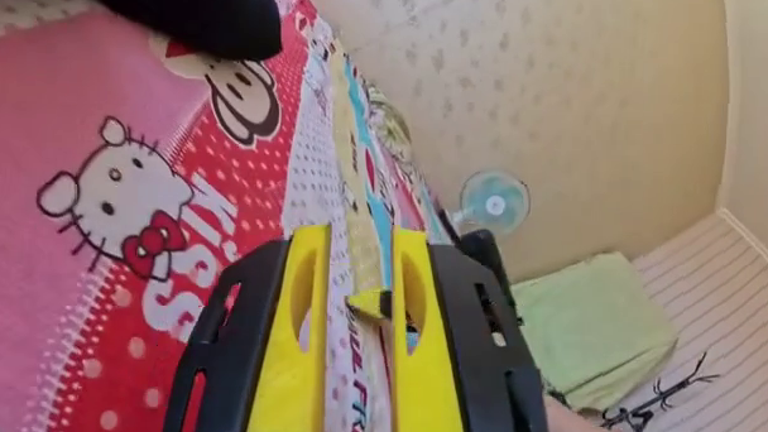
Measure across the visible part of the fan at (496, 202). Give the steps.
Actual span ≈ 33.7 cm
Edges: (460, 198), (530, 207)
Apparent span = √((530 - 460)² + (207 - 198)²) = 71 px
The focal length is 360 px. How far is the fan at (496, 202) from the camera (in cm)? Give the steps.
Distance = focal length × actual span / apparent span = 360 × 33.7 / 71 = 170.9 cm
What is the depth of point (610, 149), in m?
1.698
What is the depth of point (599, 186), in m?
1.834
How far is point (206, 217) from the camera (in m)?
0.191
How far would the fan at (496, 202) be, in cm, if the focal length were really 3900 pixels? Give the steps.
Distance = focal length × actual span / apparent span = 3900 × 33.7 / 71 = 1851.1 cm
